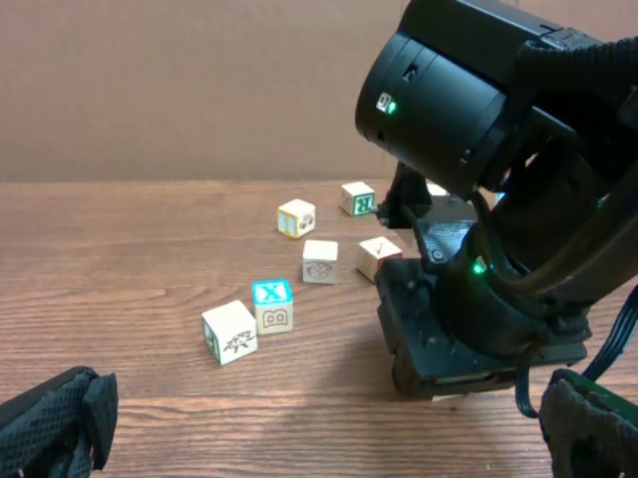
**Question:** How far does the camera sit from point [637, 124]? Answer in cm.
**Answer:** 11.9 centimetres

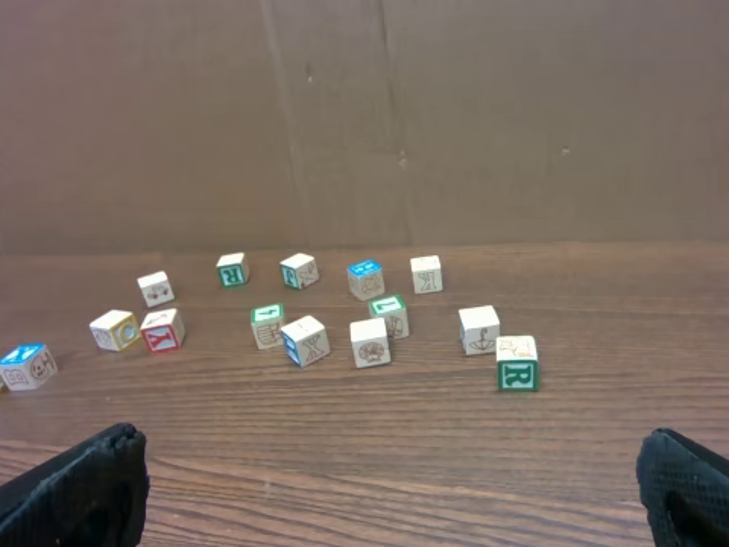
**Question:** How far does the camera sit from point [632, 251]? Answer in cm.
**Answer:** 53.2 centimetres

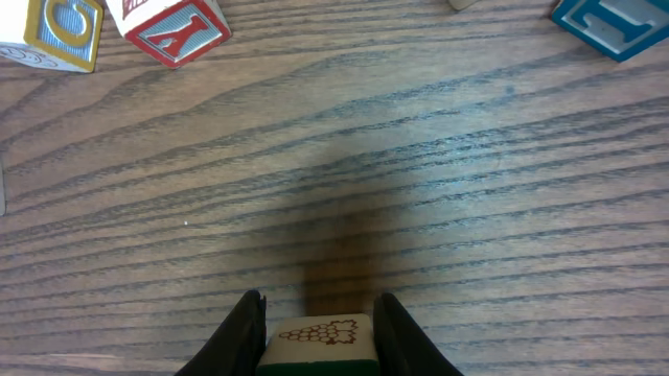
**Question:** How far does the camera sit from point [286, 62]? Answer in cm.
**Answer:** 13.6 centimetres

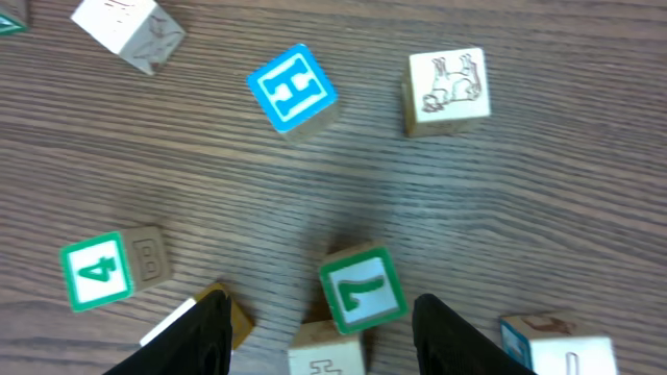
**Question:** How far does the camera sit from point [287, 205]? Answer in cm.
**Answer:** 17.2 centimetres

